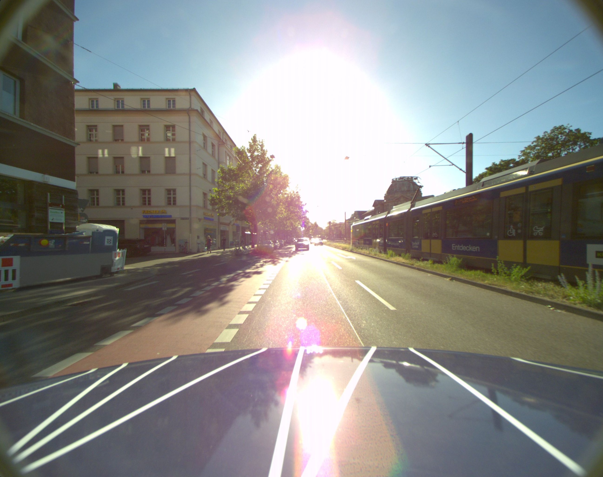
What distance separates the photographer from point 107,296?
6.84 meters

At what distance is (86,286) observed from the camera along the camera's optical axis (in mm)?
7752

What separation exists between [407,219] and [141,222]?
83.2 feet

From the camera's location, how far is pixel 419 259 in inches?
432

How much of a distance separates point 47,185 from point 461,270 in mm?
17663

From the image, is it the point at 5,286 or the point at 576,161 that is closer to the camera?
the point at 576,161

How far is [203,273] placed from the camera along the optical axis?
10.8 metres

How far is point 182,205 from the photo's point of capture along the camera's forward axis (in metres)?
23.6

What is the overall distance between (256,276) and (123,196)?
22356 mm

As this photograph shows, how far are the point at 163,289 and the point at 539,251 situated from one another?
11.4m

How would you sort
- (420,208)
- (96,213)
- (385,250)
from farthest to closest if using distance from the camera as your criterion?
1. (96,213)
2. (385,250)
3. (420,208)

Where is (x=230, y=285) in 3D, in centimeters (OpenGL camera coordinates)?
(-270, -165, -788)

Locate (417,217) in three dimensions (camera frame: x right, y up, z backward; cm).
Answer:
(609, 125, -1126)

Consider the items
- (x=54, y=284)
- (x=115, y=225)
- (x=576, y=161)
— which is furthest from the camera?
(x=115, y=225)

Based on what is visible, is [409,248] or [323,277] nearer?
[323,277]

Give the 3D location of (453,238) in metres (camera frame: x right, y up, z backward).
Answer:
(6.08, 0.11, -8.53)

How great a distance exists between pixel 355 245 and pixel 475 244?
55.2ft

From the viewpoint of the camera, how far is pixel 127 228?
22559 millimetres

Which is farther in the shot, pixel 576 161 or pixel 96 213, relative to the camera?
pixel 96 213

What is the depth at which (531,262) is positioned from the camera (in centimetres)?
558

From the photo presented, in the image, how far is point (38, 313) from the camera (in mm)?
5020

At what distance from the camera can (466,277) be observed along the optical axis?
715 cm

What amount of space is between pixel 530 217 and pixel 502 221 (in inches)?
33.4
